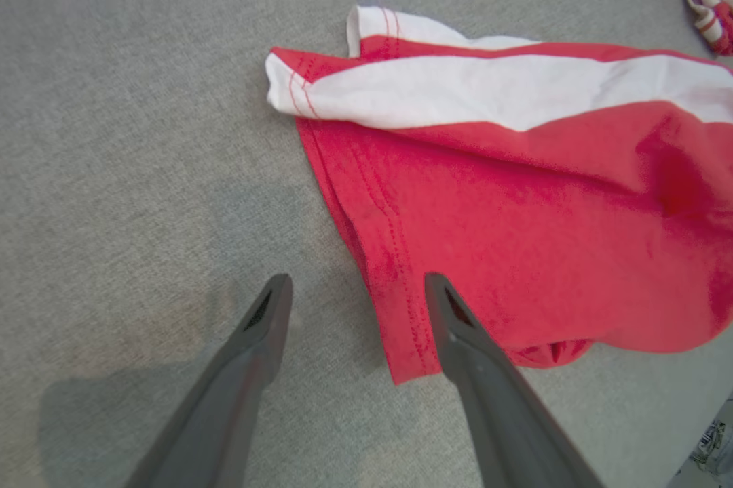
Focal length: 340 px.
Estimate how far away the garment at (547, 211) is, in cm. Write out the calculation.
Real size ≈ 18.1 cm
Endpoints: (529, 40), (563, 363)
Size in the image = √((563 - 529)² + (363 - 40)²) = 325 px
Distance = focal length · real size / size in the image = 340 · 18.1 / 325 = 18.9 cm
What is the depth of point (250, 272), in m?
0.142
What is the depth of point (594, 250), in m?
0.191
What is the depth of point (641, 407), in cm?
21.8
